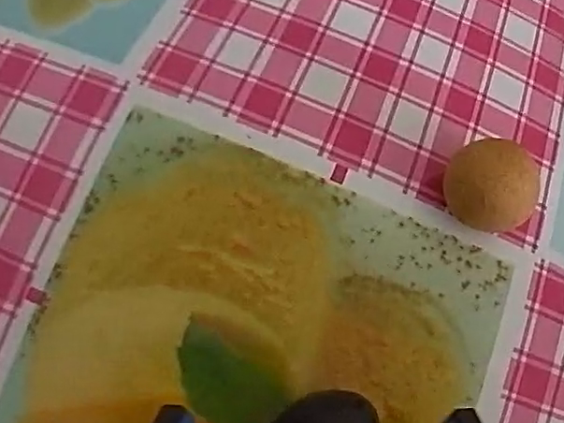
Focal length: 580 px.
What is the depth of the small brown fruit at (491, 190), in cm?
14.8
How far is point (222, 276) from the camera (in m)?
0.139
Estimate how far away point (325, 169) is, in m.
0.150
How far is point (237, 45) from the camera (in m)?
0.154
